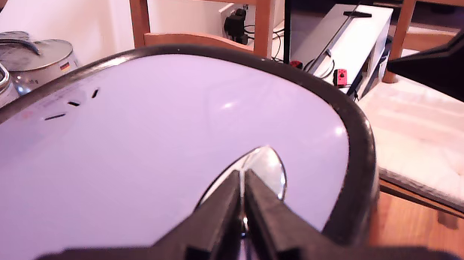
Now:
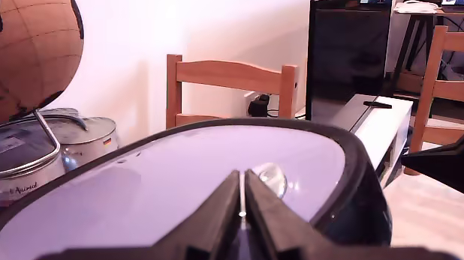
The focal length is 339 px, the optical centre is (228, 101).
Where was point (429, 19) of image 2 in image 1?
out of view
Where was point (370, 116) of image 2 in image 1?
[350, 26]
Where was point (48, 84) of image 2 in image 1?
out of view
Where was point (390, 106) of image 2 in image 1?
[370, 15]
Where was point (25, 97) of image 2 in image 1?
out of view
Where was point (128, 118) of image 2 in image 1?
[91, 41]
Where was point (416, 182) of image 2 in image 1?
[393, 90]
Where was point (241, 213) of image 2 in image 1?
moved
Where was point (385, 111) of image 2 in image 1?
[365, 20]
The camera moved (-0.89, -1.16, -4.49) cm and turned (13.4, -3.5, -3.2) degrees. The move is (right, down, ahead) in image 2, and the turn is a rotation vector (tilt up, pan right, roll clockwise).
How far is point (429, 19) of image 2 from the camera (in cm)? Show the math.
In image 1: out of view, so can't triangulate
Depth: about 203.8 cm
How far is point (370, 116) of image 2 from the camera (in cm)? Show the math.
In image 1: (350, 26)
Lens distortion: small
Without the rotation = (350, 26) rotated by (-13.4, 3.5, 3.2) degrees = (373, 113)
Disparity in x = 373 - 370 = 3 px, too small to triangulate
Depth: about 148.5 cm
